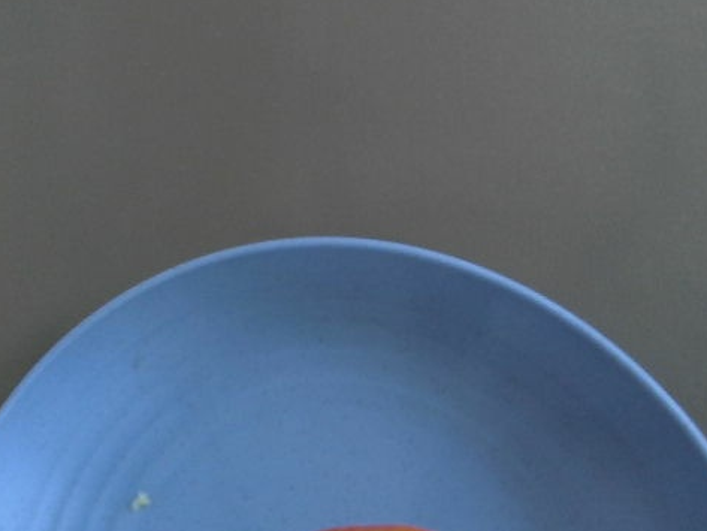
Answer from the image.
Distance of the surface at (700,332) from the lens?
Answer: 19.9 centimetres
The surface at (423,524) or the surface at (402,2): which one is nearer the camera?
Answer: the surface at (423,524)
need distance the surface at (423,524) to the surface at (42,317)
Answer: 14.4 centimetres
How far are the surface at (549,14) and the surface at (640,114) from each other?
Answer: 4.3 centimetres
The surface at (549,14) — depth?
Answer: 22.3 centimetres
The surface at (402,2) is how far from the surface at (658,359)?
Answer: 13.8 centimetres
Distance of the surface at (42,317) from the lens?
Answer: 23.5 centimetres
